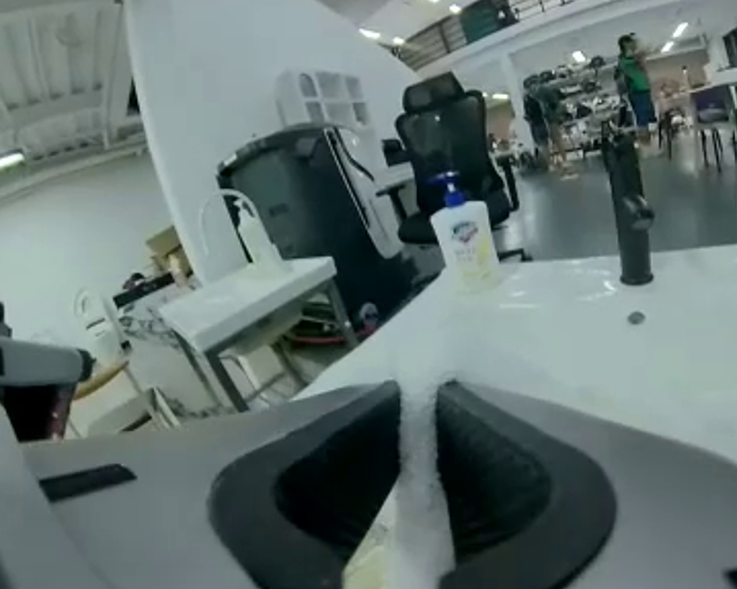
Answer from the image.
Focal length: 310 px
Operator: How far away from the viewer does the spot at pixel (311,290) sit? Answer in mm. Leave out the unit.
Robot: 984
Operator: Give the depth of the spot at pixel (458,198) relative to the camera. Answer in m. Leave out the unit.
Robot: 0.454
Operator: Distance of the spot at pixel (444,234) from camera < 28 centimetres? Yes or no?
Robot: no
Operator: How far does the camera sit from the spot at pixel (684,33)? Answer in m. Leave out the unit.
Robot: 2.147
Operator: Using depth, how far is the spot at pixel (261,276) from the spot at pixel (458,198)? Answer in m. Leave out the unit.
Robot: 0.916
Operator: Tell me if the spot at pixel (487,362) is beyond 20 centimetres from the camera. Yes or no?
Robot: yes
